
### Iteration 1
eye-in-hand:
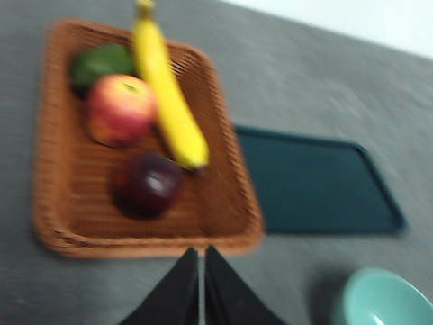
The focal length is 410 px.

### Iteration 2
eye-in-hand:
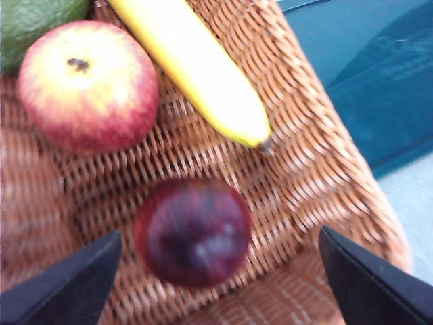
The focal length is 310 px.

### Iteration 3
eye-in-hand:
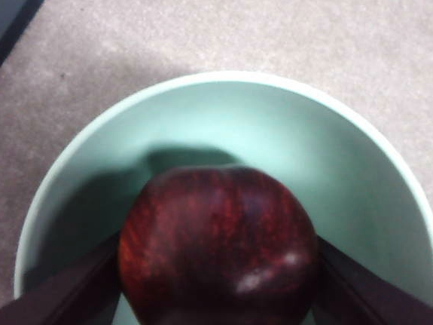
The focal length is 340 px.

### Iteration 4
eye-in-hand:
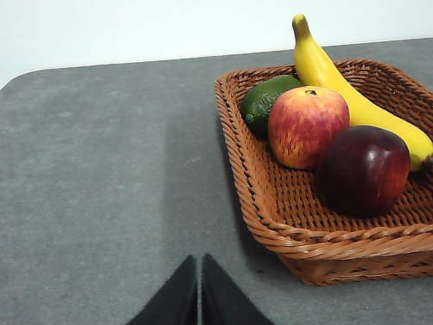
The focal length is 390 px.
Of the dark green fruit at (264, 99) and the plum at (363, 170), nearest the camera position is the plum.
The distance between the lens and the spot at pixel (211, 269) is 10.9 centimeters.
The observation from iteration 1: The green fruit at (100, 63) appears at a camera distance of 42.7 centimeters.
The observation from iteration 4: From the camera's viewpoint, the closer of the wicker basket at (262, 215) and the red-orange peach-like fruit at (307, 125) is the wicker basket.
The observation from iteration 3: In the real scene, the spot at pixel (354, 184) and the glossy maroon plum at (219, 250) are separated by 6.4 centimeters, point to point.
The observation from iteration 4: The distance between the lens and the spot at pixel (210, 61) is 69.6 centimeters.
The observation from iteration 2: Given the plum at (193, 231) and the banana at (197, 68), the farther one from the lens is the banana.
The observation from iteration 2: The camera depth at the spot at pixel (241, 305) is 18.4 centimeters.
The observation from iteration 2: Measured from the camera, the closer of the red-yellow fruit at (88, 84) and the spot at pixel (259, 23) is the red-yellow fruit at (88, 84).
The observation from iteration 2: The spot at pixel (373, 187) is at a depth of 16.5 centimeters.
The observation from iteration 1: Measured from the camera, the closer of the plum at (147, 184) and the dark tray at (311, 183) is the plum.
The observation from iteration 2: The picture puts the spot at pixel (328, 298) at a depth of 16.2 centimeters.
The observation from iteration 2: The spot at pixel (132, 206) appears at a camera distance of 20.1 centimeters.
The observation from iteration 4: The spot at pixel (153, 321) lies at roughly 8.2 centimeters from the camera.
